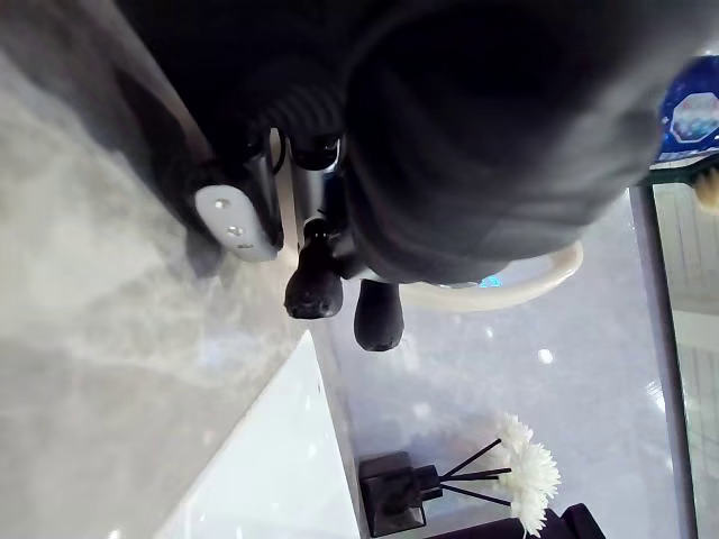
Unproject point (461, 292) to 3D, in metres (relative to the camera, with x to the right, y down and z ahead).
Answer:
(0.048, 0.006, 0.177)

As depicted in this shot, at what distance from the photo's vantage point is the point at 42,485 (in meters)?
0.05

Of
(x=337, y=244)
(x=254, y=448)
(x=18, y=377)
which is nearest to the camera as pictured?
(x=18, y=377)

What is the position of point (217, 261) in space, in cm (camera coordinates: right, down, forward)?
(-4.6, -0.6, 10.2)

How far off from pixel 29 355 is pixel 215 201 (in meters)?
0.05

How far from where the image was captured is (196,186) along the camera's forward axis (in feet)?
0.26

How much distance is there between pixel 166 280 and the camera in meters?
0.08

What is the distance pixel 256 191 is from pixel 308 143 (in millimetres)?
20

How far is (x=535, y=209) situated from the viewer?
6.0 cm

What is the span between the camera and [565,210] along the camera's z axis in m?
0.06

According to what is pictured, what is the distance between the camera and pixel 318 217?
117mm

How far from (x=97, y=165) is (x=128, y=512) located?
0.229ft

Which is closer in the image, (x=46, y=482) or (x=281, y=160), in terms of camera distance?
(x=46, y=482)

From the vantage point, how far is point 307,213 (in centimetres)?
11.6

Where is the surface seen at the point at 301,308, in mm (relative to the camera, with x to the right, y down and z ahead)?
(-20, 8, 97)

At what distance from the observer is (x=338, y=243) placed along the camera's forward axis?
4.18 inches

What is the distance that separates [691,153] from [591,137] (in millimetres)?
348

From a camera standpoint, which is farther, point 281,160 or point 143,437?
point 281,160

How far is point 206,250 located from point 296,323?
0.08 m

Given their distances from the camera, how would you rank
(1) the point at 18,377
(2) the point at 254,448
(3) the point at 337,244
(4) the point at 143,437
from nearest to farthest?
(1) the point at 18,377 → (4) the point at 143,437 → (3) the point at 337,244 → (2) the point at 254,448

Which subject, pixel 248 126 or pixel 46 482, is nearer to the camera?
pixel 46 482

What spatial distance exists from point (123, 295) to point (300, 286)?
0.142ft

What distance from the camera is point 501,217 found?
0.204 ft
